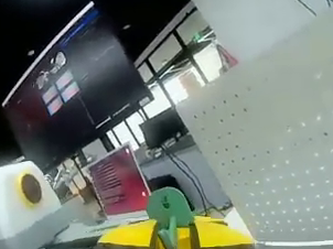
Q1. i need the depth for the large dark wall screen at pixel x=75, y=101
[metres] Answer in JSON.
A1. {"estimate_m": 0.678}

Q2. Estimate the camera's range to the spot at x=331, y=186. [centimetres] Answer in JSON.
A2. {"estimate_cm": 28.3}

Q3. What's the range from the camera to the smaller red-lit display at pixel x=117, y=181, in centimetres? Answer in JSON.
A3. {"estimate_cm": 80.0}

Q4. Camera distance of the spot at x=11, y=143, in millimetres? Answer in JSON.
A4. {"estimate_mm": 4861}

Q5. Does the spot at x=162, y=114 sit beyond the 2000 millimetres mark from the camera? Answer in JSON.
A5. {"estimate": true}

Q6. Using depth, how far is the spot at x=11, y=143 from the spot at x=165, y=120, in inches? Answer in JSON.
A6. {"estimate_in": 167.4}

